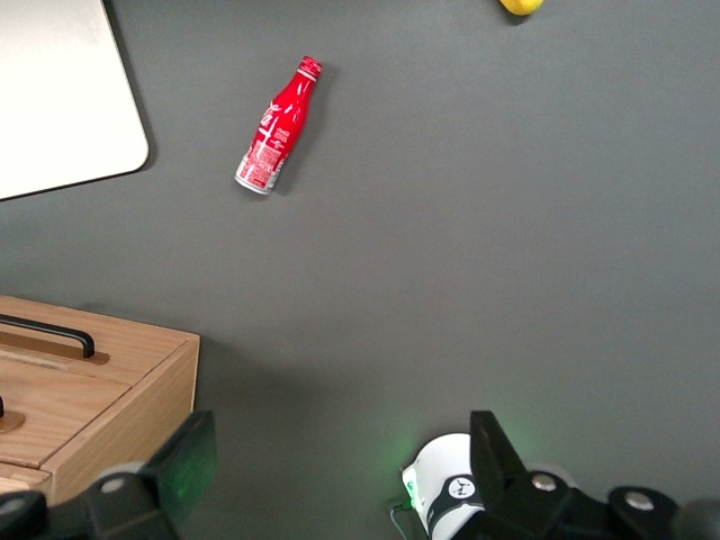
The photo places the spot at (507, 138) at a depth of 61 cm.
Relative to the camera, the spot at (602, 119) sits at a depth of 60 cm.
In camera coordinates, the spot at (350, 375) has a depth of 71 cm.
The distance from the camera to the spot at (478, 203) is 63 cm.
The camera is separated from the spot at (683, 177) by 61 cm.
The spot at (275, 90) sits 60 cm from the camera.
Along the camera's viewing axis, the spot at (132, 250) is 66 cm out.
